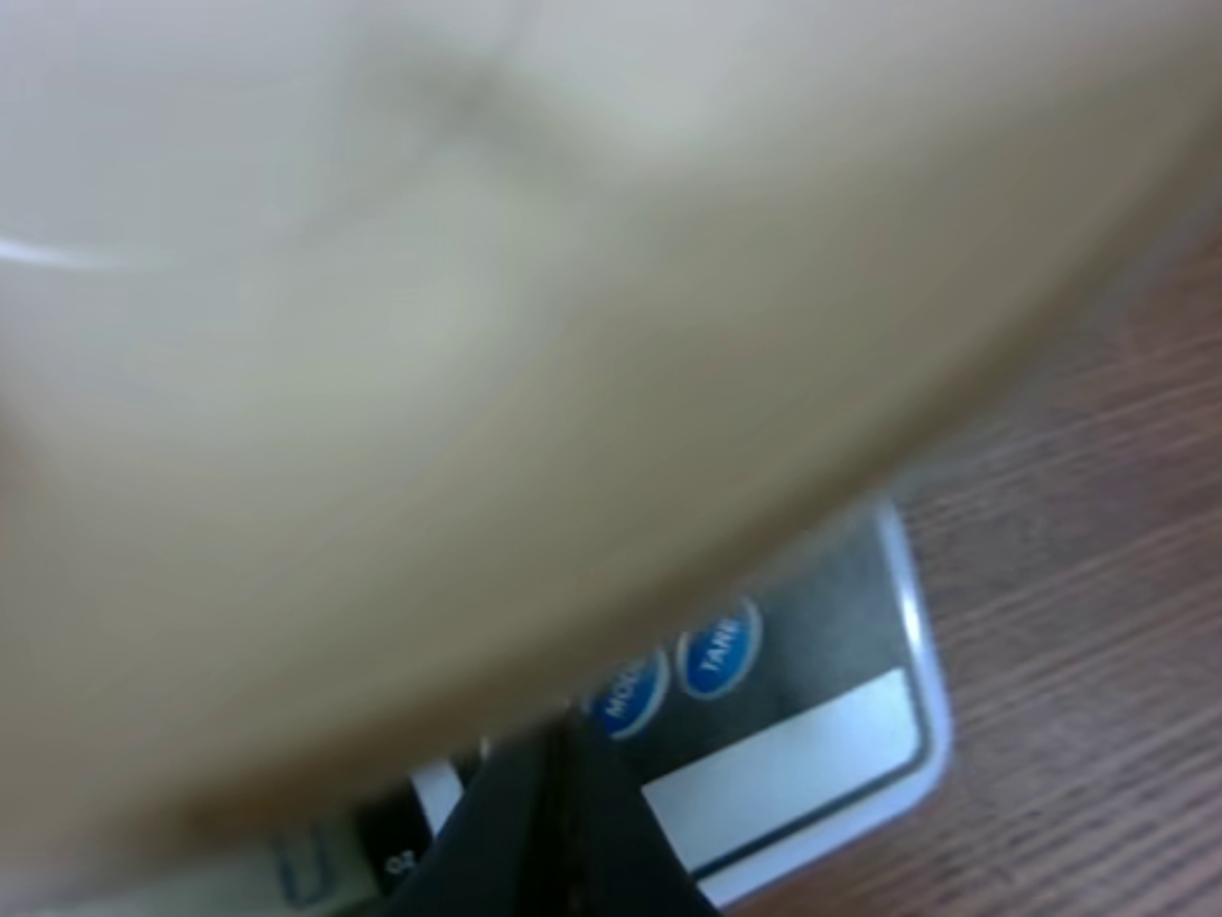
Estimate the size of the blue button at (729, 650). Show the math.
Physical size ~ 1.3 cm
Edge pixels: (679, 679), (759, 634)
Size in pixels = sqrt((759 - 679)**2 + (679 - 634)**2) = 92 px
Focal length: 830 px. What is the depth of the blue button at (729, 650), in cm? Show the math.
Depth = focal length * physical size / size in pixels = 830 * 1.3 / 92 = 11.7 cm
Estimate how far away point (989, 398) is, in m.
0.149
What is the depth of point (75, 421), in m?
0.085
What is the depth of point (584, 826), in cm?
6.6
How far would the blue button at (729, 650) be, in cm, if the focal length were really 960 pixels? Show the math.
Depth = focal length * physical size / size in pixels = 960 * 1.3 / 92 = 13.6 cm
